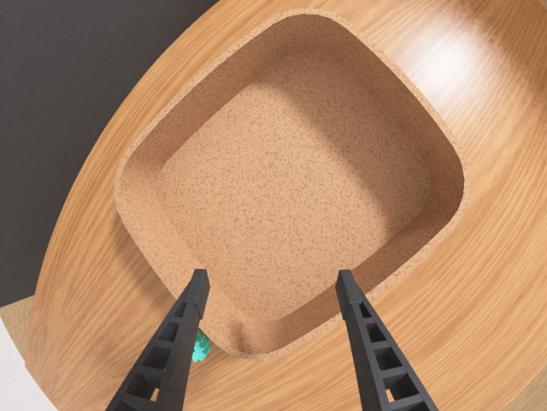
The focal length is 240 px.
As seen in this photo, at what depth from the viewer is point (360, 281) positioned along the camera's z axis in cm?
19.3

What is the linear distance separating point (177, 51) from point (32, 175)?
1.837ft

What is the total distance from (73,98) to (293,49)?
0.53 meters

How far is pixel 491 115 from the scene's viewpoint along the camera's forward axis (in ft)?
0.63

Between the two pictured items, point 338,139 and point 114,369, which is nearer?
point 338,139

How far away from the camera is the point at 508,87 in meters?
0.18

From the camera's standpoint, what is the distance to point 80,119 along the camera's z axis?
1.500ft

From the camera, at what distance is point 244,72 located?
20.8 centimetres

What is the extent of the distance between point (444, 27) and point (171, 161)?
377 millimetres

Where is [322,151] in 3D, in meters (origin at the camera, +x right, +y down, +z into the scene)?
(0.047, -0.051, 0.226)

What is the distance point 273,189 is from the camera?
0.23m

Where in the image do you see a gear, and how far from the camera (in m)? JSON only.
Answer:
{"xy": [201, 348], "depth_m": 0.243}

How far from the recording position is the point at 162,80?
0.25m

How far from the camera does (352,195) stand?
0.735 feet

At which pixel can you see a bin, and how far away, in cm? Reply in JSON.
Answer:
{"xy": [291, 181], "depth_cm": 23.2}

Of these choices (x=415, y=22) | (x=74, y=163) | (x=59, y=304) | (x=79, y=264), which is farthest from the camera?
(x=74, y=163)

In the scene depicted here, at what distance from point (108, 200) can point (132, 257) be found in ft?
0.27

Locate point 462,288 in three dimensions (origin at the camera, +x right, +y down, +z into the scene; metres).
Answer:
(0.220, 0.096, 0.211)

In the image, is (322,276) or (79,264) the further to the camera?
(79,264)
